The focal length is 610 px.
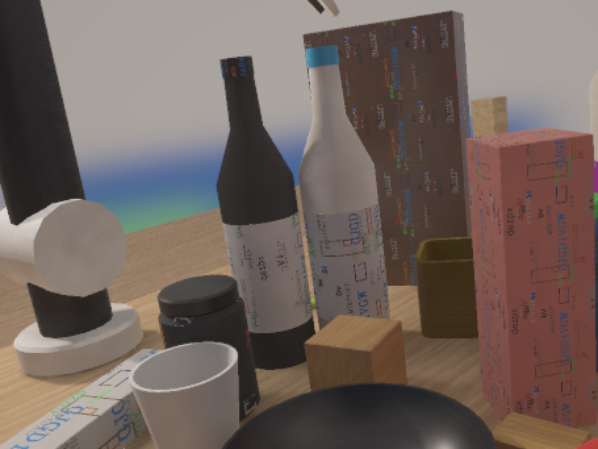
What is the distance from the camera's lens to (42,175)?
64.9 centimetres

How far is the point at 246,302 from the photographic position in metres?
0.600

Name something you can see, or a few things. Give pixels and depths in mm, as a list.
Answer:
- cube (356, 353): 483 mm
- cup (191, 410): 417 mm

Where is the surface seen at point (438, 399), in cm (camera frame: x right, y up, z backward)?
(10.1, -12.6, -42.9)

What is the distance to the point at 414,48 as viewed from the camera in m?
0.708

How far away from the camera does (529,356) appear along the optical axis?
0.422 meters

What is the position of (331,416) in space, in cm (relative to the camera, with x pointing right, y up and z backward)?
(2.5, -14.6, -45.7)

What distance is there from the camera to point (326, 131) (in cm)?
57.2

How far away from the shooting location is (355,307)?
592mm

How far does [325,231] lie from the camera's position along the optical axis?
22.83 inches

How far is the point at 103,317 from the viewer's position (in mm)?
705
